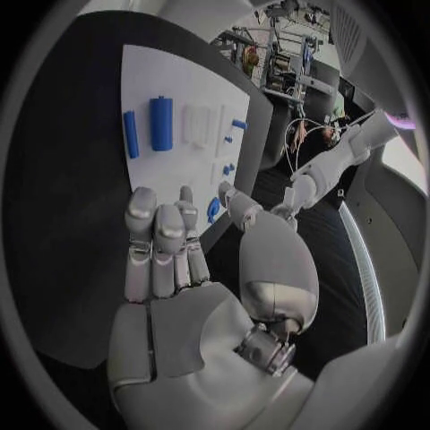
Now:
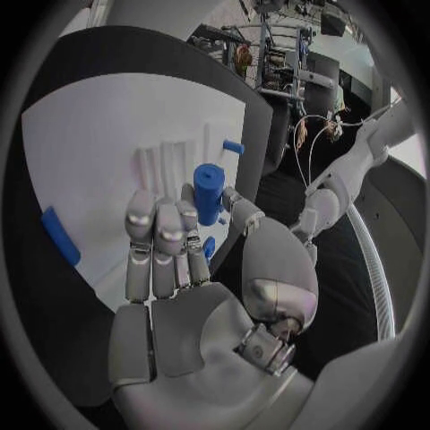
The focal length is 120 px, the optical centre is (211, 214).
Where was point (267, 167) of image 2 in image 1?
[266, 161]
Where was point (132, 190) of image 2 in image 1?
[177, 129]
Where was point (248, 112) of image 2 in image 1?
[252, 104]
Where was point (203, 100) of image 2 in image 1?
[223, 89]
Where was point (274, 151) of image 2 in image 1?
[274, 149]
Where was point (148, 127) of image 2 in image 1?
[192, 95]
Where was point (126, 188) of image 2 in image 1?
[175, 126]
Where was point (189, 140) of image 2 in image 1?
[212, 112]
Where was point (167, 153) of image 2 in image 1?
[200, 115]
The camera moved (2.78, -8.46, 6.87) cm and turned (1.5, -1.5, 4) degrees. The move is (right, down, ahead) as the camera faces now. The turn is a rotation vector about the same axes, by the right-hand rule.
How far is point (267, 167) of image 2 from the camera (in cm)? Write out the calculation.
In image 1: (266, 161)
Lens distortion: too large to triangulate
Depth ≈ 125.6 cm
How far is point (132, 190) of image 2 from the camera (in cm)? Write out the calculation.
In image 1: (177, 129)
Lens distortion: too large to triangulate
Depth ≈ 11.5 cm
